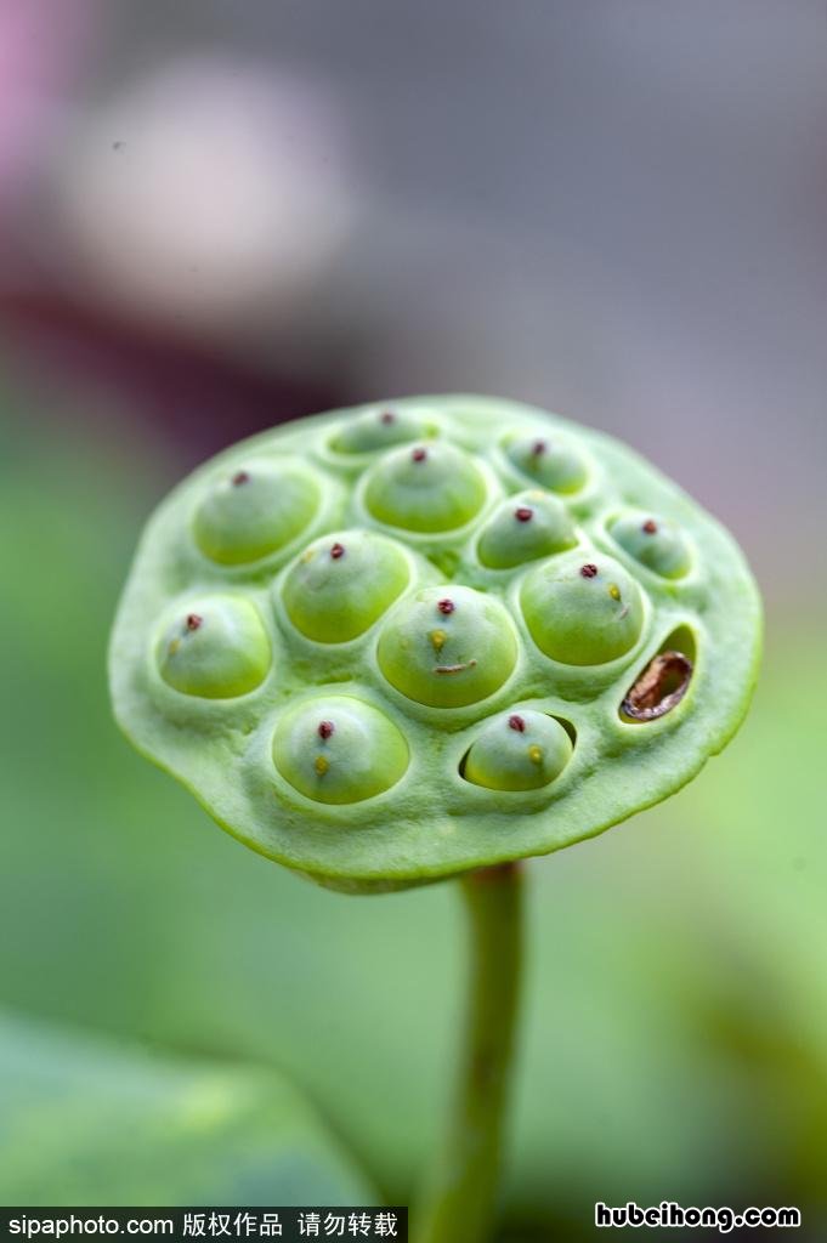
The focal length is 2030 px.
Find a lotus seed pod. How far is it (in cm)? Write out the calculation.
Location: (432, 639)
Endpoints: (109, 654), (757, 624)
Span in the image = sqrt((757 - 109)^2 + (654 - 624)^2) = 649 px
True span: about 9.0 cm
Distance from the camera = focal length * true span / span in the image = 2030 * 9.0 / 649 = 28.2 cm
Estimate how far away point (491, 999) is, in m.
0.33
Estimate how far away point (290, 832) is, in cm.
27.0
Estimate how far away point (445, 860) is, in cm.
26.5
